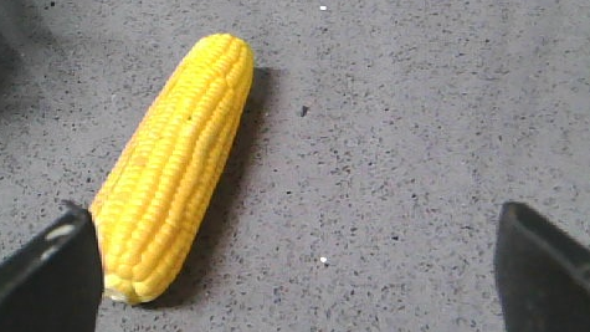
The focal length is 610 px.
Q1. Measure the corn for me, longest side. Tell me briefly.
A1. Maybe 15.2 cm.

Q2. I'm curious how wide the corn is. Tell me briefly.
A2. Just about 4.6 cm.

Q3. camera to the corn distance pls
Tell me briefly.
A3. 27.0 cm.

